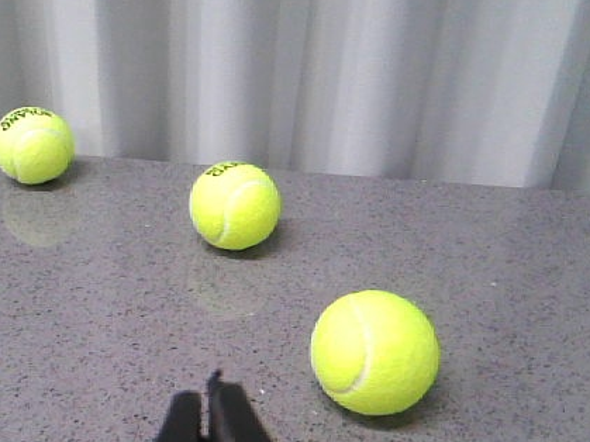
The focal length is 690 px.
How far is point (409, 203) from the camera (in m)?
0.601
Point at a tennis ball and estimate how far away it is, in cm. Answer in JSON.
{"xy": [375, 344], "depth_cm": 35.3}
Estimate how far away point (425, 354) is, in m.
0.360
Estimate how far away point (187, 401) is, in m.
0.108
